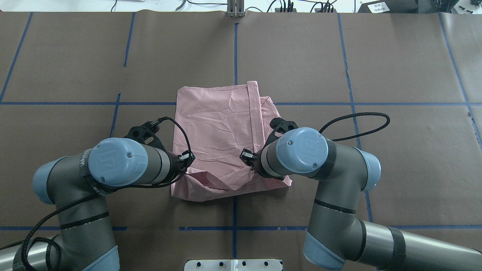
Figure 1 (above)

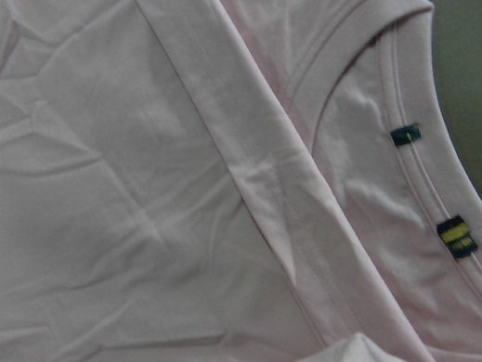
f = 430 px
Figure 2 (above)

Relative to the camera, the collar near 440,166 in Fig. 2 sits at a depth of 19.5 cm.
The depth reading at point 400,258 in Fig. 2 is 19.9 cm.
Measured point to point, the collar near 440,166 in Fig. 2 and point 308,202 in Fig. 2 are 6.3 cm apart.
